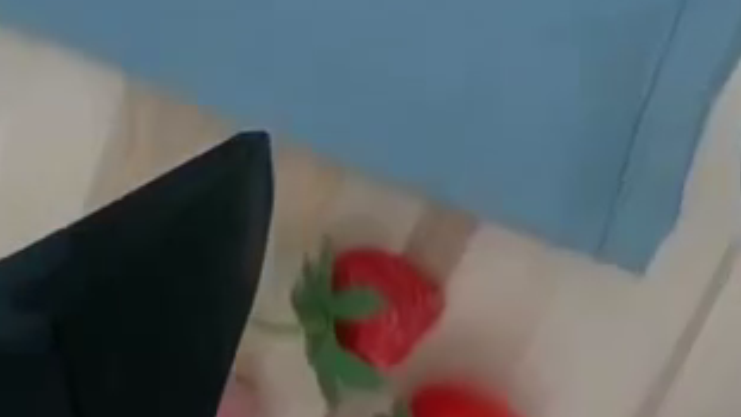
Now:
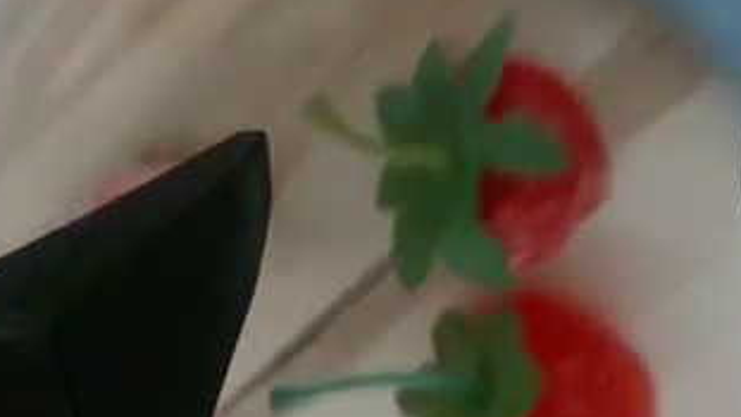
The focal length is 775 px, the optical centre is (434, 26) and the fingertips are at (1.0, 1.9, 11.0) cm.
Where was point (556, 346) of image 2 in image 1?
[431, 415]
